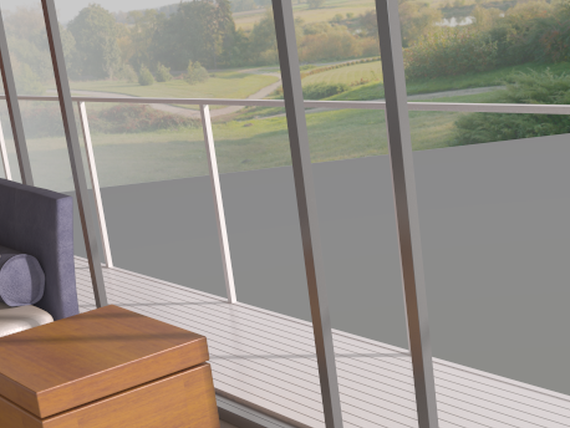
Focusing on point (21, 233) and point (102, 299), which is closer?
point (21, 233)

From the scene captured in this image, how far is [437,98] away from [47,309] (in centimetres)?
2042

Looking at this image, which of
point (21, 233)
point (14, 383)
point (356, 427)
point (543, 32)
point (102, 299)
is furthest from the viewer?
point (543, 32)

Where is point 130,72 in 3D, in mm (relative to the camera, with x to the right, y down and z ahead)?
(-3347, -3038, 24127)

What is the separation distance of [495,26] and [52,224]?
2061 cm

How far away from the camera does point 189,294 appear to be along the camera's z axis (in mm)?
5718

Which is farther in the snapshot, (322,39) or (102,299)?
(322,39)

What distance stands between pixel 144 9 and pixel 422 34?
19.4 feet

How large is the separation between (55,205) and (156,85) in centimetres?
2053

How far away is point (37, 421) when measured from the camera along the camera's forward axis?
308 cm

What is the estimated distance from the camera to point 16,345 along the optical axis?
138 inches

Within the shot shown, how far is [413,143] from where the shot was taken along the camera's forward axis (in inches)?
948

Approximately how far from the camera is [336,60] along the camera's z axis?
23799 mm

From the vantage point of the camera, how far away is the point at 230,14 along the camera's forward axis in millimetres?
23742

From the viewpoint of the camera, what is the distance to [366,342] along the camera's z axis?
4.60 metres

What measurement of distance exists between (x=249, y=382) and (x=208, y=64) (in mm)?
20120

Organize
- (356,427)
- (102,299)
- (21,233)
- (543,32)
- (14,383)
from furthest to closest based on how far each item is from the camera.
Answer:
(543,32) > (102,299) > (21,233) > (356,427) > (14,383)

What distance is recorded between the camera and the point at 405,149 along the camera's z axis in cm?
304

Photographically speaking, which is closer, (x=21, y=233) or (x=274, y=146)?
(x=21, y=233)

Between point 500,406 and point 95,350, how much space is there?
1.41 m

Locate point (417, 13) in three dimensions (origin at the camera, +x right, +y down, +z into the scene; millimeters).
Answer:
(2786, -4207, 23495)

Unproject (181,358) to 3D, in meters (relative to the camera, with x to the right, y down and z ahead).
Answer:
(-0.31, 0.44, 3.30)

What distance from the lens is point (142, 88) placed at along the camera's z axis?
79.3 ft
